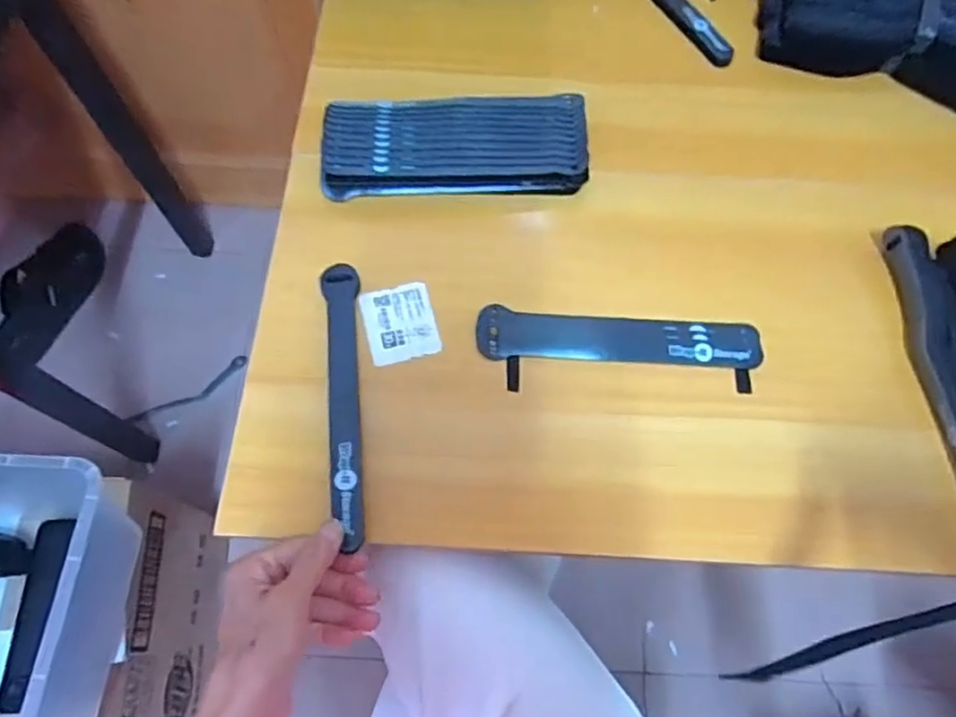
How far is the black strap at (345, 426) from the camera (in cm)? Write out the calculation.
Endpoints: (339, 264), (346, 553)
Physical size: about 19.3 cm
Size in pixels = sqrt((346 - 339)^2 + (553 - 264)^2) = 289 px
Focal length: about 640 px
Distance = focal length * physical size / size in pixels = 640 * 19.3 / 289 = 42.7 cm
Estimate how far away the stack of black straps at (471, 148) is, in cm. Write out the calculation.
Endpoints: (321, 151), (587, 142)
Physical size: about 21.0 cm
Size in pixels = sqrt((587 - 321)^2 + (151 - 142)^2) = 266 px
Distance = focal length * physical size / size in pixels = 640 * 21.0 / 266 = 50.5 cm
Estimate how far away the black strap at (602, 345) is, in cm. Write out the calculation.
Endpoints: (475, 338), (763, 361)
Physical size: about 20.4 cm
Size in pixels = sqrt((763 - 475)^2 + (361 - 338)^2) = 289 px
Distance = focal length * physical size / size in pixels = 640 * 20.4 / 289 = 45.2 cm
